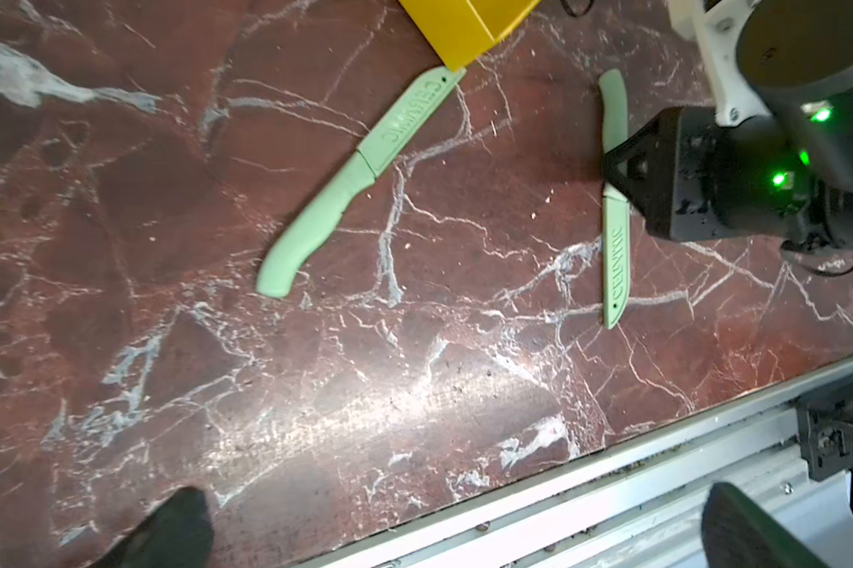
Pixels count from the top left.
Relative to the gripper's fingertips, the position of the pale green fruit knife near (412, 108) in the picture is higher.
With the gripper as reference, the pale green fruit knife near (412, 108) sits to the left.
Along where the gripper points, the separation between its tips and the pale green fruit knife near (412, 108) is 23.4 centimetres.
